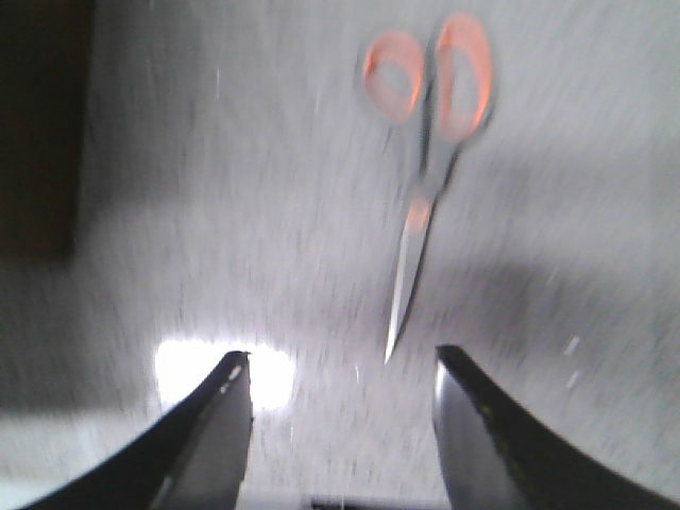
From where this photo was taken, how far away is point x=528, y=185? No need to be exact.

Approx. 30cm

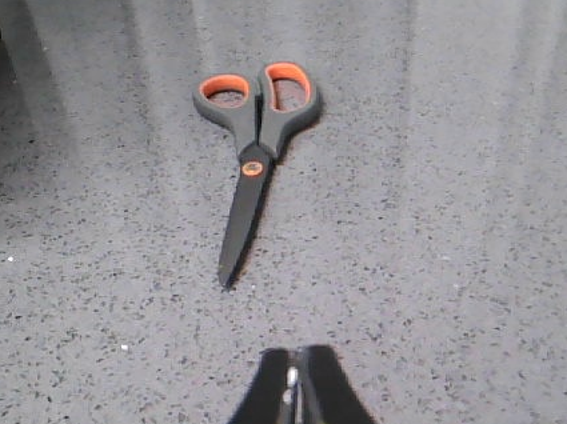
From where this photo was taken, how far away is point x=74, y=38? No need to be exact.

Approx. 51cm

